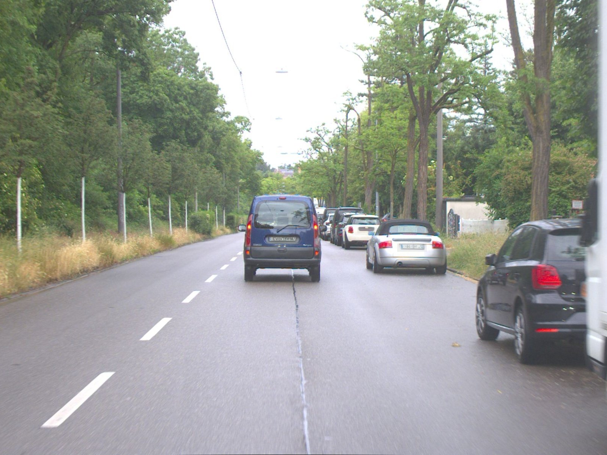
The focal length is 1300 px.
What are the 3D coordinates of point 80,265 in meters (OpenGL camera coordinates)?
(-5.21, -0.88, -30.26)

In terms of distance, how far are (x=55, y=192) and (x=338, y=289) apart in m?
37.8

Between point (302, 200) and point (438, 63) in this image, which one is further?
point (438, 63)

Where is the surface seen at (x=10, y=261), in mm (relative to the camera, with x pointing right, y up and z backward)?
(-5092, -576, -22489)

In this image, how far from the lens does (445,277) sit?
94.2ft

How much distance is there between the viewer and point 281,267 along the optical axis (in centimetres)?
2691

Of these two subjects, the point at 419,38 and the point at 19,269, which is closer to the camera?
the point at 19,269

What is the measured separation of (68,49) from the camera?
76.7m

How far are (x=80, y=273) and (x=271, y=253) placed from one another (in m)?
5.76

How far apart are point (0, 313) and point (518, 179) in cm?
3331

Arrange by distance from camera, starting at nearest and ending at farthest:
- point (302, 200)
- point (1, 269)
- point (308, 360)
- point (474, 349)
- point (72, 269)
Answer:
point (308, 360)
point (474, 349)
point (1, 269)
point (302, 200)
point (72, 269)

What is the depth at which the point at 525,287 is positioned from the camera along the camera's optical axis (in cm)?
1275

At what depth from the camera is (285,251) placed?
26.4 m

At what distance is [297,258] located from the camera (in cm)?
2640

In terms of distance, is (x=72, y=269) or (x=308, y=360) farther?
(x=72, y=269)

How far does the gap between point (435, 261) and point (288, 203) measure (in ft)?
20.2

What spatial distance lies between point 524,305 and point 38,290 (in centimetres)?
1357

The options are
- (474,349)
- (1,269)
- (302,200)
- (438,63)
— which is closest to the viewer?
(474,349)

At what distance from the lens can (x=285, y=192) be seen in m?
26.7

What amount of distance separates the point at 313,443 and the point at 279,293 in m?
14.3

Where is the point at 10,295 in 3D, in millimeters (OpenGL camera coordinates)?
(-5123, -1186, -22662)

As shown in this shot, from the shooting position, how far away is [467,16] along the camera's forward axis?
4664 centimetres

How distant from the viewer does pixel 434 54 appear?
48.0 meters
